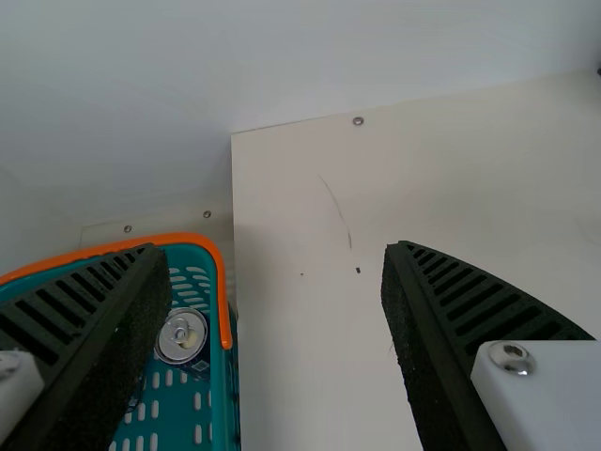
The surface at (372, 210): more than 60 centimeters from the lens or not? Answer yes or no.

No

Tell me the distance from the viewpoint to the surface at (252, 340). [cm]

35.3 centimeters

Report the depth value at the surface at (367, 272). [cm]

37.2 centimeters

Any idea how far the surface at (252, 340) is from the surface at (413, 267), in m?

0.281 meters

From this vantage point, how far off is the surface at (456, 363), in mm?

73 millimeters

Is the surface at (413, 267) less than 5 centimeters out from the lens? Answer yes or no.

No

